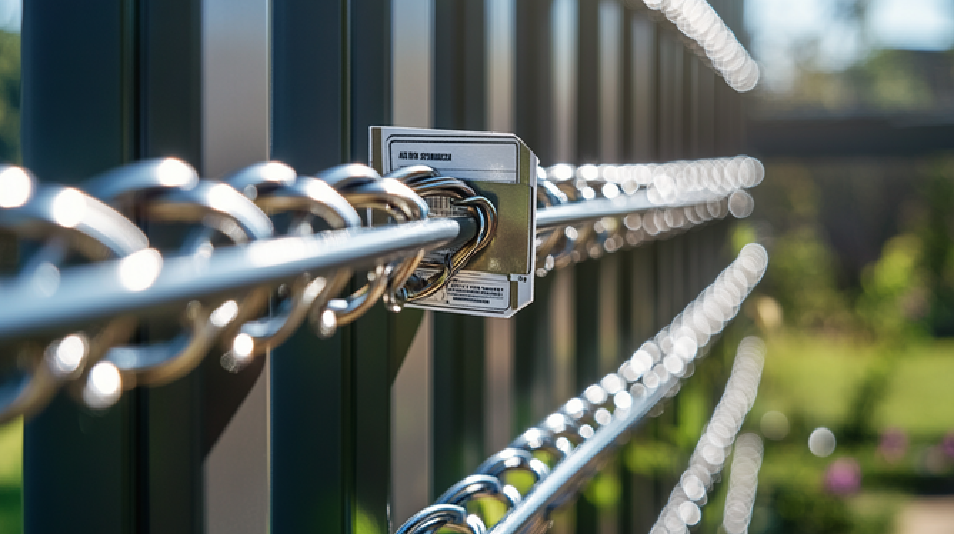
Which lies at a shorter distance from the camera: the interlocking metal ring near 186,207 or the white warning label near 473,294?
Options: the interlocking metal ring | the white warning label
the interlocking metal ring
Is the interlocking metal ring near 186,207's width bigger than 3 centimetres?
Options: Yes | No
Yes
